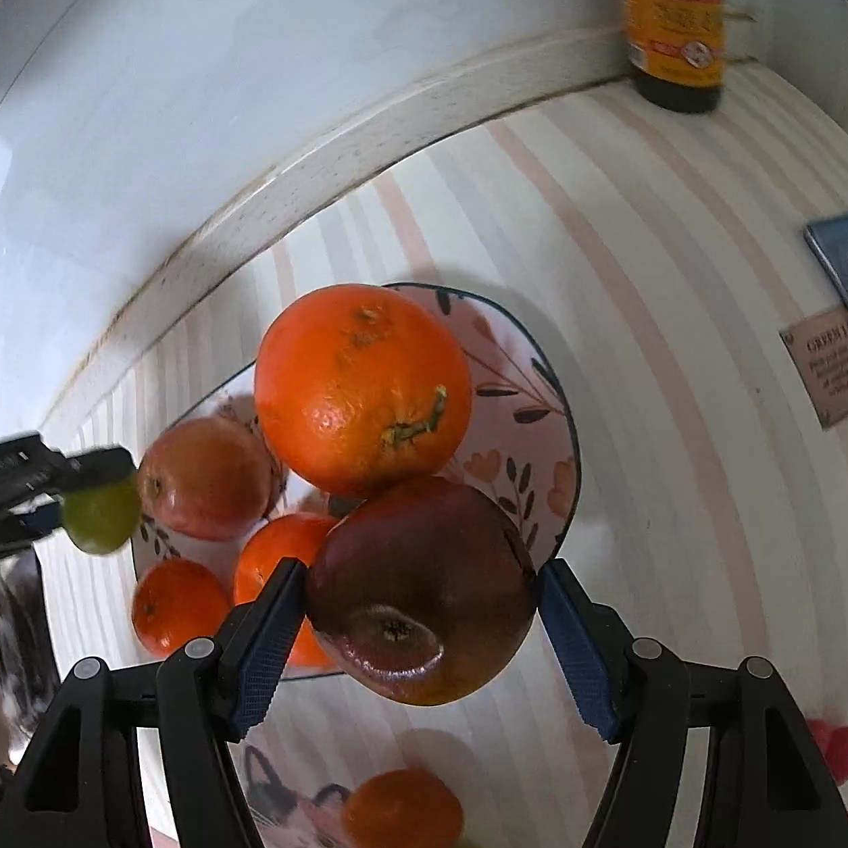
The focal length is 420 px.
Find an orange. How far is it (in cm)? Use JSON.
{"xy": [362, 380], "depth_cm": 11.2}
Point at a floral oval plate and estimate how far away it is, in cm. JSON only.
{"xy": [516, 453], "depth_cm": 16.1}
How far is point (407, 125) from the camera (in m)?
0.20
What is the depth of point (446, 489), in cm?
11.1
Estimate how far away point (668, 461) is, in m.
0.15
